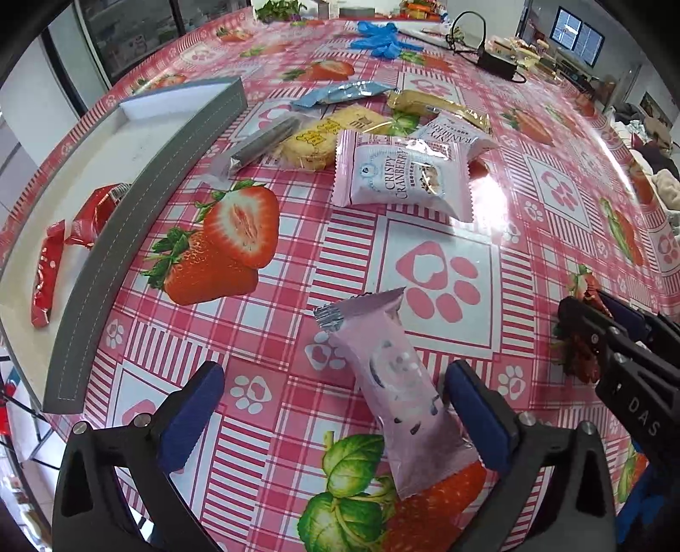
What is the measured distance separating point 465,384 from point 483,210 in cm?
11.2

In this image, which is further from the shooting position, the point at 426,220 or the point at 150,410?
the point at 426,220

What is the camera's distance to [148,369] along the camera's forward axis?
10.7 cm

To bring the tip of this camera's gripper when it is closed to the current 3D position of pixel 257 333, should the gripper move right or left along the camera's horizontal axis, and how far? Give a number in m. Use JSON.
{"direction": "left", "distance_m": 0.035}

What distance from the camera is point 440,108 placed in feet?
0.54

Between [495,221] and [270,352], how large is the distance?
15.2cm

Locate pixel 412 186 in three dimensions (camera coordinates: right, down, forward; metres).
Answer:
(0.040, -0.053, 0.122)

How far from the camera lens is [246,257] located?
0.425ft

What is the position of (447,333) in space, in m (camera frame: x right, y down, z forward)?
(0.054, 0.021, 0.114)

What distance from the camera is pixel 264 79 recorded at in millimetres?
214

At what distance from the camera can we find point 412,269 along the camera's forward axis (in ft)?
0.41

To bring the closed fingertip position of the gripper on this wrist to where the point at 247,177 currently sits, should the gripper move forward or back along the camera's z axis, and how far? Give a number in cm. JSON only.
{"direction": "forward", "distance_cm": 2.1}

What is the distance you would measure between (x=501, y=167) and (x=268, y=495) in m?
0.26

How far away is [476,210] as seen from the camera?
0.14 metres

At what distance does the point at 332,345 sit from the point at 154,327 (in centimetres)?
9.6

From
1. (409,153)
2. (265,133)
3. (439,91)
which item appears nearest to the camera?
(409,153)

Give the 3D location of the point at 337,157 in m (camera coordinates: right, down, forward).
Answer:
(0.002, -0.075, 0.135)

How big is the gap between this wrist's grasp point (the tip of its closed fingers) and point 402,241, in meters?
0.07

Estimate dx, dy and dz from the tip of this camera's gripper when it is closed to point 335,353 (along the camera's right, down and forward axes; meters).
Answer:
(0.001, -0.007, -0.019)

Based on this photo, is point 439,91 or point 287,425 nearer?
point 287,425

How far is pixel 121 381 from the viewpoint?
0.10m

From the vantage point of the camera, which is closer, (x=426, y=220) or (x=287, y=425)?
(x=287, y=425)

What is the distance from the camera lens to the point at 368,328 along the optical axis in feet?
0.34

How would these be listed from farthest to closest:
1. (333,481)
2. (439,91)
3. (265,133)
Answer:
(439,91) > (265,133) > (333,481)

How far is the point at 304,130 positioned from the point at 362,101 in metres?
0.08

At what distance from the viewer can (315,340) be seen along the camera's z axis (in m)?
0.11

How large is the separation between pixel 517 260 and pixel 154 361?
0.21 m
